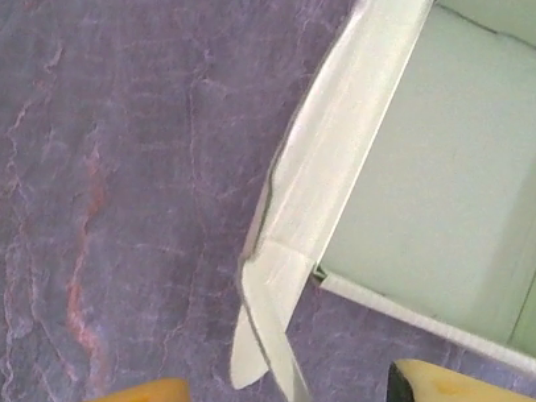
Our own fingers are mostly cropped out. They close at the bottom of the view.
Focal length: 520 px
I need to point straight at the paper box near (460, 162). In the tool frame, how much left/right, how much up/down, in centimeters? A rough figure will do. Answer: 8 cm right, 2 cm down
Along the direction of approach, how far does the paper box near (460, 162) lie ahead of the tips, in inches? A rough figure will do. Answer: 6 in
